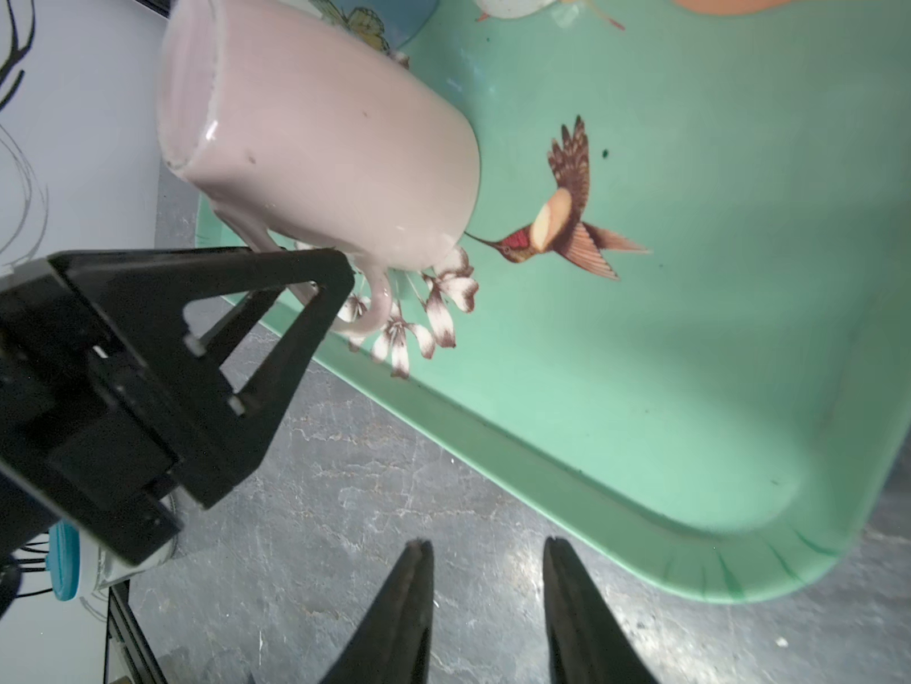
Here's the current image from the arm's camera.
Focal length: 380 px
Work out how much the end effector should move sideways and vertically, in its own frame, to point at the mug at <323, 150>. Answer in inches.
You'd move 2.3 in to the left and 3.3 in up.
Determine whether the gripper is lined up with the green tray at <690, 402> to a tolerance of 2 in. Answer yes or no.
No.
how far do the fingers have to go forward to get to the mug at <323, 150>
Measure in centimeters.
It's 8.4 cm.
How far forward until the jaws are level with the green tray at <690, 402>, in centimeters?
Looks like 4.6 cm.
